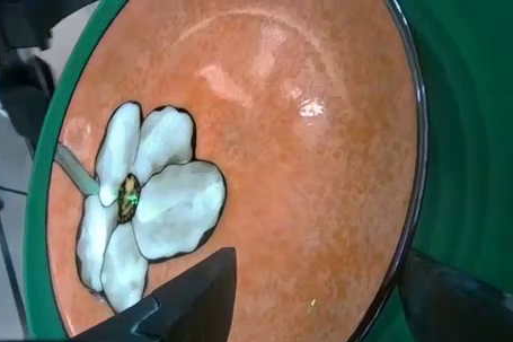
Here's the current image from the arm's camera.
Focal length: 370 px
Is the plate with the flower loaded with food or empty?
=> Empty.
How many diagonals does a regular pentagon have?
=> A regular pentagon has five diagonals.
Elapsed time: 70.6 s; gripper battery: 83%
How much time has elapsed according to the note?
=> 70.6 s
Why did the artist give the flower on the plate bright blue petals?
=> The petals aren't blue; they are white with dark outlines.
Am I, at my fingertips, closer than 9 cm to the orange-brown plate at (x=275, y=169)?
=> Yep.
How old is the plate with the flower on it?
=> I can't tell the plate's age from the photo.
